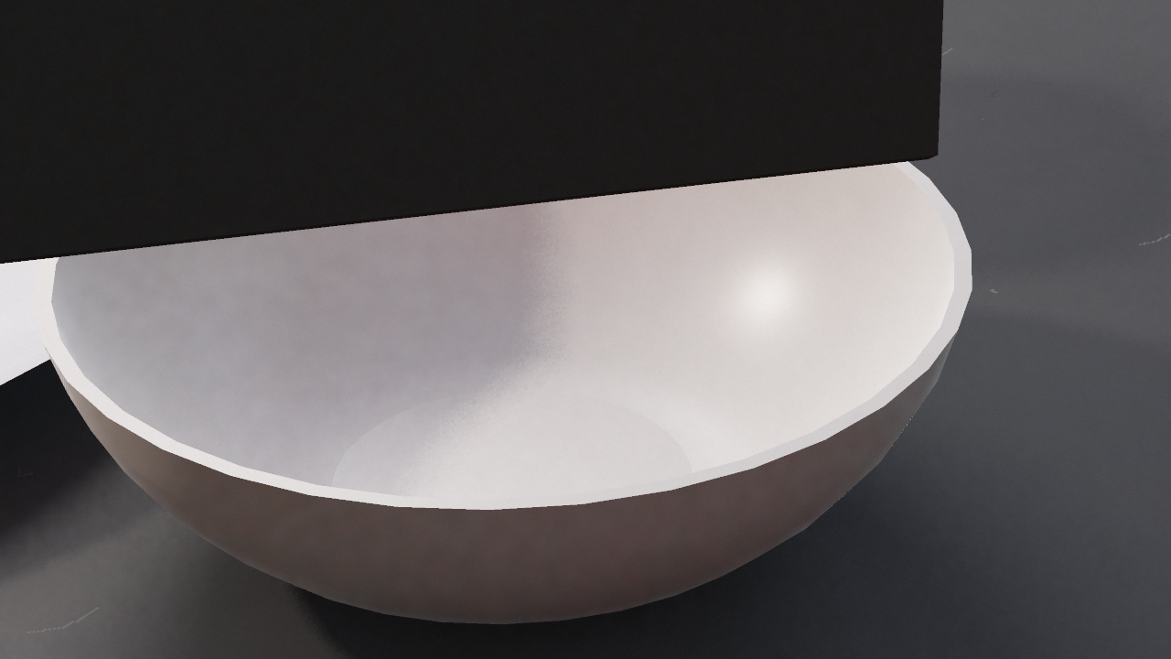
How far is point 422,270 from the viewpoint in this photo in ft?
2.05

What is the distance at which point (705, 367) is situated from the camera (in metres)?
0.61

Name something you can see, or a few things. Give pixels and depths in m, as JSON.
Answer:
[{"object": "bowl", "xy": [521, 384], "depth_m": 0.613}]

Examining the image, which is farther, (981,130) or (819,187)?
(981,130)

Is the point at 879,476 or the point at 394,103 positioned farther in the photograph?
the point at 879,476

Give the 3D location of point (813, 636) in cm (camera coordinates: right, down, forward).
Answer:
(3.8, 5.2, 54.6)

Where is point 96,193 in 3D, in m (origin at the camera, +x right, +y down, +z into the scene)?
(-0.061, -0.017, 0.409)

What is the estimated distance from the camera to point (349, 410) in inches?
23.80

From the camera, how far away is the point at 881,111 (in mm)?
426

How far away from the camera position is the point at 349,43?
0.41 m

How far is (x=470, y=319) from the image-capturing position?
62.4 centimetres

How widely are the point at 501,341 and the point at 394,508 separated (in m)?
0.13

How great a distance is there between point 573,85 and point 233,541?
0.442 ft

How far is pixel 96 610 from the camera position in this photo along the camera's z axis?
55.7cm

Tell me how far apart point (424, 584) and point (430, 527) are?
16 millimetres

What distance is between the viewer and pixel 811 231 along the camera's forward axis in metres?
0.61

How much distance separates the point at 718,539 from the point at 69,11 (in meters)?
0.16

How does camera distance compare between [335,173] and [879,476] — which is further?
[879,476]
